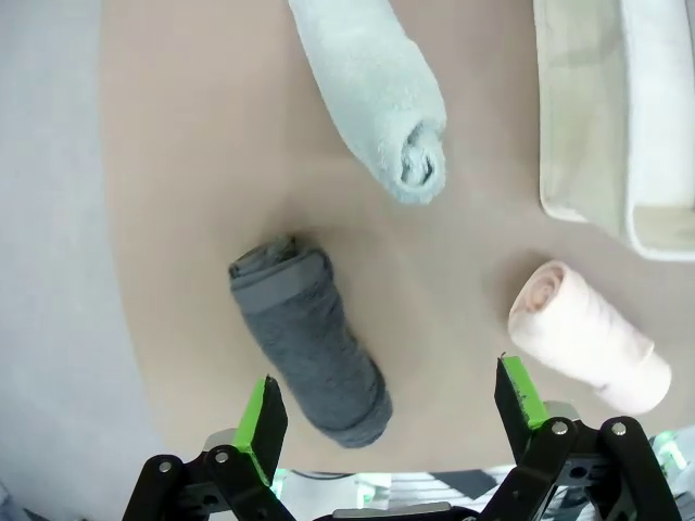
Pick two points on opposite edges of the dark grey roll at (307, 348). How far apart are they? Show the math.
Physical span ≈ 6.8 cm
Edges: (274, 364), (348, 329)
Span in the image = sqrt((348 - 274)^2 + (364 - 329)^2) = 82 px
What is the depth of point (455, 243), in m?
0.35
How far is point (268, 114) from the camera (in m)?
0.32
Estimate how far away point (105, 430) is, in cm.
165.6
